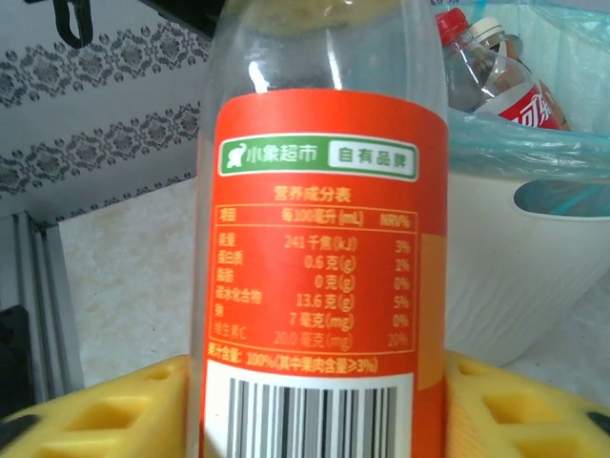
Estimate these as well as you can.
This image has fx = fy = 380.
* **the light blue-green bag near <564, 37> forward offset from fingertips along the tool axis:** 0.34 m
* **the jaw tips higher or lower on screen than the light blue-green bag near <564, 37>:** lower
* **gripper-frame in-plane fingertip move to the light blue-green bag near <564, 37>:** 0.25 m right, then 0.09 m up
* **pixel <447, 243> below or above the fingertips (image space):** above
